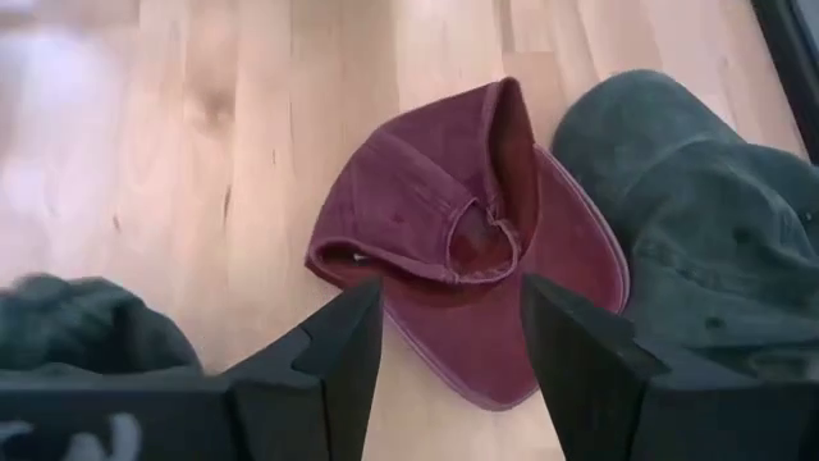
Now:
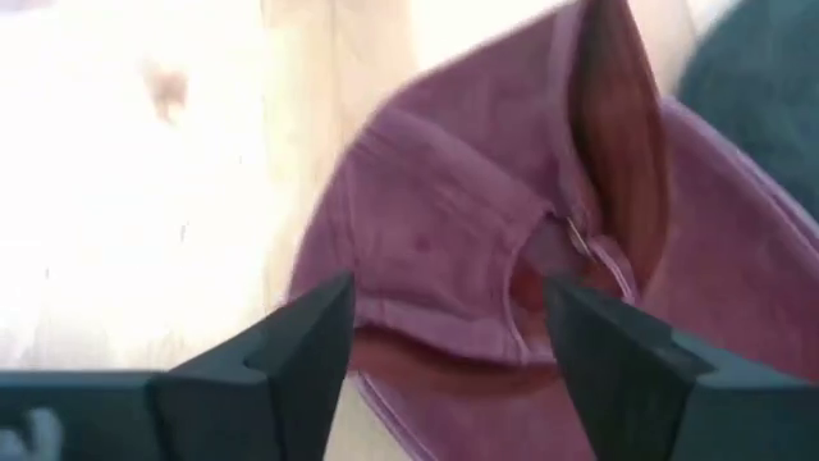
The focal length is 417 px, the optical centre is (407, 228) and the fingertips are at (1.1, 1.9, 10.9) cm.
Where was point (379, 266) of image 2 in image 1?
[369, 229]
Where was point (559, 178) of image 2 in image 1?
[481, 184]
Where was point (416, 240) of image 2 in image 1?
[394, 214]
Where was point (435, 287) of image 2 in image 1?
[404, 243]
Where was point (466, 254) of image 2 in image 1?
[425, 224]
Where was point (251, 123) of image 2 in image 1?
[281, 132]
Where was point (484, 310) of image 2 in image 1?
[434, 259]
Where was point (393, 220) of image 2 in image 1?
[379, 202]
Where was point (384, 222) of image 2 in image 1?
[374, 202]
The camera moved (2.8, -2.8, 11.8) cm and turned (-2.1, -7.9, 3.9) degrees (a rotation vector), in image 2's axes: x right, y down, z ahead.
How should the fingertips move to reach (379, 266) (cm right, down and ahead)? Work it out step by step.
Match in image 1: (369, 229)
Lens distortion: small
Corrected for the turn = (369, 229) rotated by (2.1, 7.9, -3.9) degrees = (426, 214)
Parallax in y = 214 − 266 = -52 px
Pixels from centre = 214 − 228 = -14 px
Depth = (focal length × move down − pixels from centre × move ahead) / parallax = (417 × (-2.8) − (-14) × 11.8) / (-52) = (-1167.6 − (-165.2)) / (-52) = -1002.4 / (-52) = 19.3 cm
Right of the camera = (x − centre x) × depth / focal length = (379 − 407) × 19.3 / 417 = -1.3 cm
Down from the camera = (y − centre y) × depth / focal length = (266 − 228) × 19.3 / 417 = 1.8 cm
From the fingertips = (right, down, depth) − fingertips = (-1.3, 1.8, 19.3) − (1.1, 1.9, 10.9) = (-2.4, -0.1, 8.4) cm
Between the fingers? no
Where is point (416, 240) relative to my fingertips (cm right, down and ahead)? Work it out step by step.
Match in image 1: (394, 214)
Lens distortion: small
Corrected for the turn = (394, 214) rotated by (2.1, 7.9, -3.9) degrees = (450, 198)
Parallax in y = 198 − 240 = -42 px
Pixels from centre = 198 − 228 = -30 px
Depth = (focal length × move down − pixels from centre × move ahead) / parallax = (417 × (-2.8) − (-30) × 11.8) / (-42) = (-1167.6 − (-354)) / (-42) = -813.6 / (-42) = 19.4 cm
Right of the camera = (x − centre x) × depth / focal length = (416 − 407) × 19.4 / 417 = 0.4 cm
Down from the camera = (y − centre y) × depth / focal length = (240 − 228) × 19.4 / 417 = 0.6 cm
From the fingertips = (right, down, depth) − fingertips = (0.4, 0.6, 19.4) − (1.1, 1.9, 10.9) = (-0.7, -1.3, 8.5) cm
Between the fingers? no
